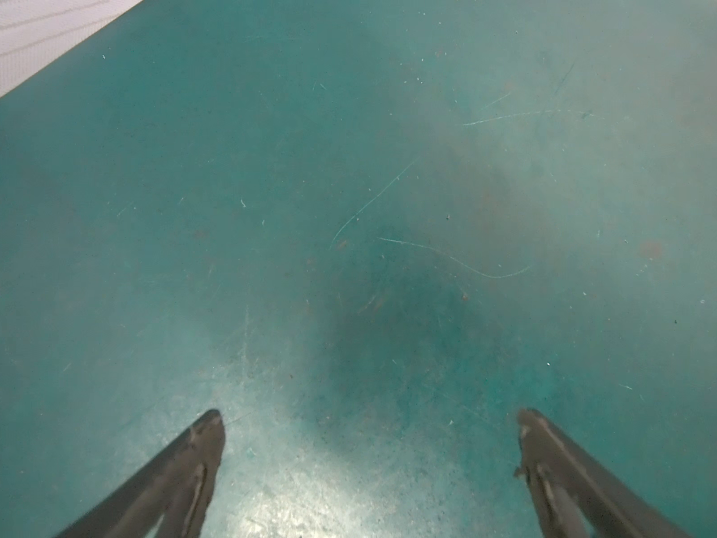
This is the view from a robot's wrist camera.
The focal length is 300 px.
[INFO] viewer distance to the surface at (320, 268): 7.6 inches
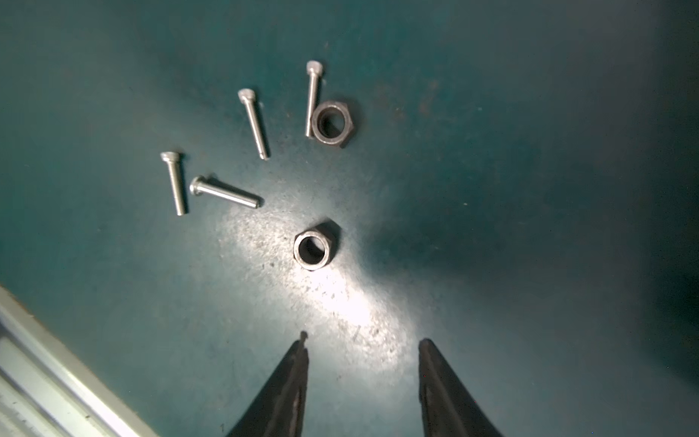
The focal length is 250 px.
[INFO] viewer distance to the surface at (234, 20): 5.6 inches
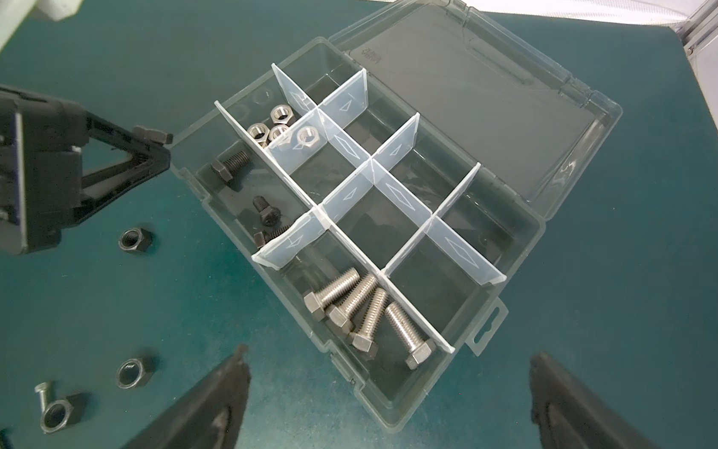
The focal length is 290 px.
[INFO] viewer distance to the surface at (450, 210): 11.5 inches
